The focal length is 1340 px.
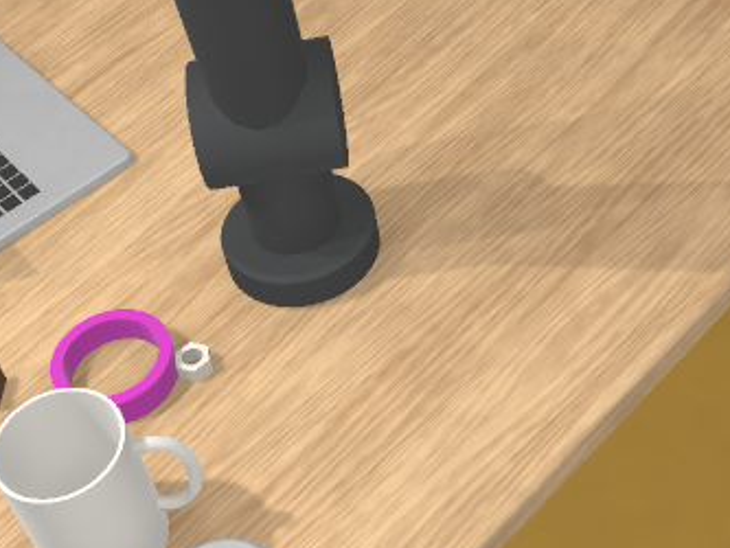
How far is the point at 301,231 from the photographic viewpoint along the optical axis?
1.007 metres

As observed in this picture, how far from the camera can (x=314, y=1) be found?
4.264ft

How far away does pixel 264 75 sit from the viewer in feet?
2.880

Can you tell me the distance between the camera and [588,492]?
6.095 feet

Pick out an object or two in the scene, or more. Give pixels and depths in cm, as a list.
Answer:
- mug (101, 516): 82.4 cm

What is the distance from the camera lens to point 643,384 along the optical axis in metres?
0.954

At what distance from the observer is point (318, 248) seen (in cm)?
102.3
